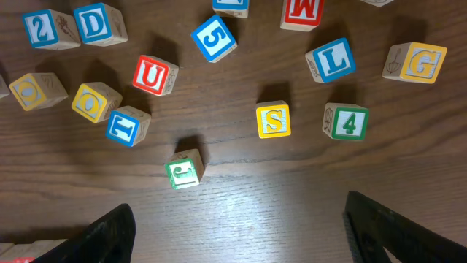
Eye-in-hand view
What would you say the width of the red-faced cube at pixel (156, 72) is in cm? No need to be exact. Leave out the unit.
4
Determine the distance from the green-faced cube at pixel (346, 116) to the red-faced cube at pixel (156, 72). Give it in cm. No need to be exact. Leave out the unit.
18
